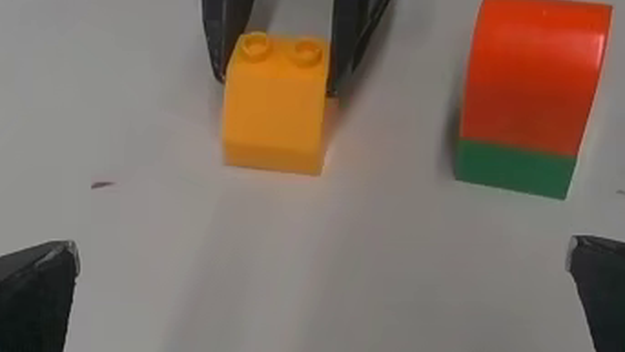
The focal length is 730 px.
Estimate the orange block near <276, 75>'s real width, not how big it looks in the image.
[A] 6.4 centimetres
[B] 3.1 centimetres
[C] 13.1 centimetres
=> [B]
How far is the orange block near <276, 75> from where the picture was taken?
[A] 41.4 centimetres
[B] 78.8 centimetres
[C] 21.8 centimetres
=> [C]
